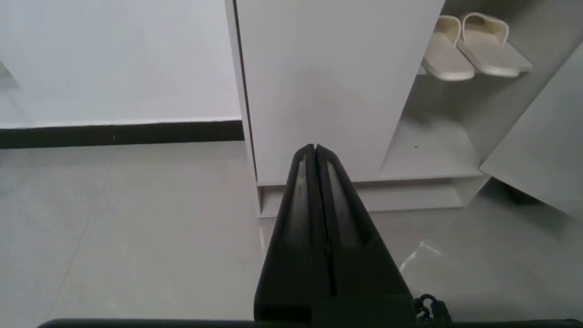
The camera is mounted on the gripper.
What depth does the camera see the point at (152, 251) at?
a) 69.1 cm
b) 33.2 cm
a
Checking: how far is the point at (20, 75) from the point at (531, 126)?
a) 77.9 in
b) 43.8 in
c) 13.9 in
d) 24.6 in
b
